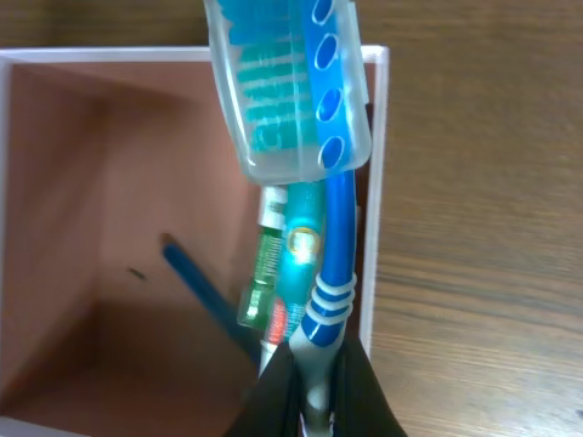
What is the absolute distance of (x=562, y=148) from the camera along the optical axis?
0.22 m

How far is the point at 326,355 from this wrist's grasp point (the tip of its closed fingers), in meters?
0.01

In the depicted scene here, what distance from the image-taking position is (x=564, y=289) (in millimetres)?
224

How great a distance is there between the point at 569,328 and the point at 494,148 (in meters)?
0.11

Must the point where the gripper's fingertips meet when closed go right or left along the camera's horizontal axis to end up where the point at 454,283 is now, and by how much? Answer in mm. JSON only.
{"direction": "right", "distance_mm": 97}

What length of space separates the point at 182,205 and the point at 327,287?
0.686 feet

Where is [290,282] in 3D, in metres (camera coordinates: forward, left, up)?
(0.207, 0.000, -0.033)

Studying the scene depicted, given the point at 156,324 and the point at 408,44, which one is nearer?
the point at 408,44

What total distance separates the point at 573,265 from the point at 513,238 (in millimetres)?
36

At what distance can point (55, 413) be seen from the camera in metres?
0.22

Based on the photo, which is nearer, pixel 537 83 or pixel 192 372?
pixel 537 83

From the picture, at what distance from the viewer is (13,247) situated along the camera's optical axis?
8.39 inches

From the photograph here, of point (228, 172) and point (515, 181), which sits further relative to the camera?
point (228, 172)

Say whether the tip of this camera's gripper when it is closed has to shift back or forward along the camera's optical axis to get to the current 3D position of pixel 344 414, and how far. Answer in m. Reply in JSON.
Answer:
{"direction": "back", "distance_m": 0.032}

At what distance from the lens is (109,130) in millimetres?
284

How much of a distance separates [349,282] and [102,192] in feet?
0.82

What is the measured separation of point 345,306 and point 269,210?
0.15 metres

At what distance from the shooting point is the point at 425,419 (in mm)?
242

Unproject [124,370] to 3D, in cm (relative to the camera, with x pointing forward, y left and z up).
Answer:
(28.2, 11.8, -10.8)

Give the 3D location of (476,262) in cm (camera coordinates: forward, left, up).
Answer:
(23.4, -11.2, -2.7)

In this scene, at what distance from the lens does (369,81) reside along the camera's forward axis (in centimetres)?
16.1

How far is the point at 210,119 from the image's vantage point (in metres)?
0.27

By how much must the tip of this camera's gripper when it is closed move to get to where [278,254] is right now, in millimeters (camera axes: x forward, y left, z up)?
(126, 9, 15)

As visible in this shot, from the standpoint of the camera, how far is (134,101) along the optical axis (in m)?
0.27

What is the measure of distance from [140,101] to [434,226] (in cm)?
21.2
